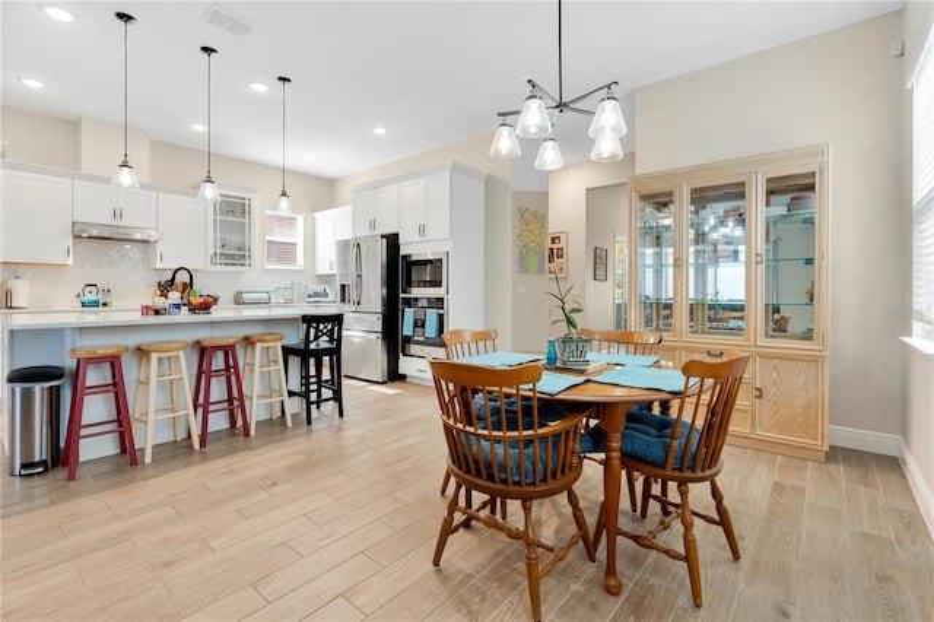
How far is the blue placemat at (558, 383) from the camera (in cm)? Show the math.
Endpoints: (542, 374), (585, 381)
True span ≈ 17.6 cm
Span in pixels = √((585 − 542)² + (381 − 374)²) = 44 px
Focal length ≈ 440 px
Distance from the camera = focal length × true span ÷ span in pixels = 440 × 17.6 ÷ 44 = 176.0 cm
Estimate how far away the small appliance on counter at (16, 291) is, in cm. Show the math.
Endpoints: (16, 277), (16, 309)
True span ≈ 31.5 cm
Span in pixels = 309 − 277 = 32 px
Distance from the camera = focal length × true span ÷ span in pixels = 440 × 31.5 ÷ 32 = 433.1 cm
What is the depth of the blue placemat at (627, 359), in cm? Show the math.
Endpoints: (587, 357), (657, 361)
True span ≈ 36.7 cm
Span in pixels = √((657 − 587)² + (361 − 357)²) = 70 px
Distance from the camera = focal length × true span ÷ span in pixels = 440 × 36.7 ÷ 70 = 230.7 cm
